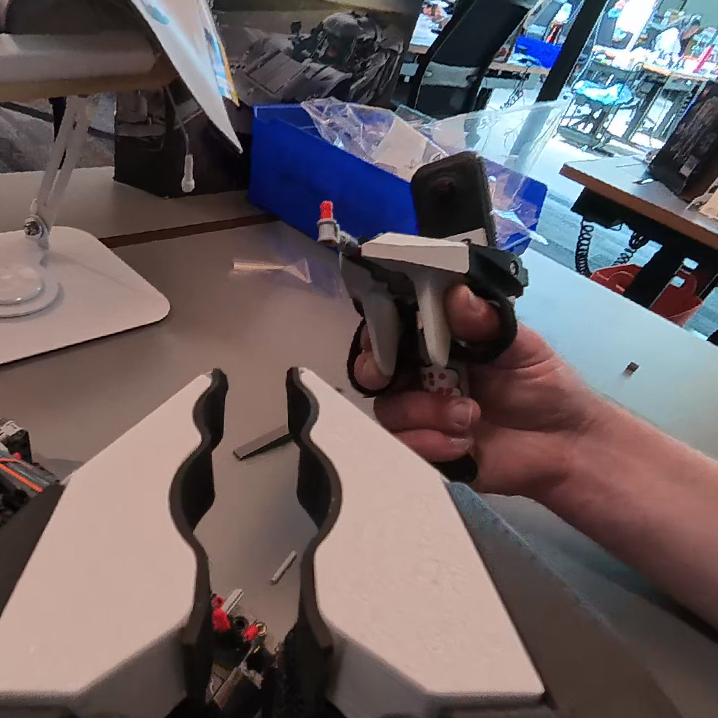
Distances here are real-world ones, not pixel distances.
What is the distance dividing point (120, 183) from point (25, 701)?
0.665m

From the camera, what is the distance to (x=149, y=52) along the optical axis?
1.221ft

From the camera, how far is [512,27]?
2600 millimetres

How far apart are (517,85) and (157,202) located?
3.746 m

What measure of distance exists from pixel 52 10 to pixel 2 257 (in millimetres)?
206

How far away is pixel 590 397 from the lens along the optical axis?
349mm

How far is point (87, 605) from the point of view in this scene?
0.064 m

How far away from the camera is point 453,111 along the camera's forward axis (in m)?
2.866

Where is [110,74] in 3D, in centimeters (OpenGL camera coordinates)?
(-16.2, 18.0, -35.7)

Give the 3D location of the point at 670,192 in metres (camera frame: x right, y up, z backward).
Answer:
(0.890, 0.466, -1.929)

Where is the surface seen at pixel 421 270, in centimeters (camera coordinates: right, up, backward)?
(2.5, 3.7, -26.6)

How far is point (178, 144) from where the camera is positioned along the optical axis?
59.9 cm

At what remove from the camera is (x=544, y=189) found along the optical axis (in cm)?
70.8

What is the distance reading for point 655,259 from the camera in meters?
1.785

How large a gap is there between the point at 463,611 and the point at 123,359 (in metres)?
0.363

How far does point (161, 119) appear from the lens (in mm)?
585
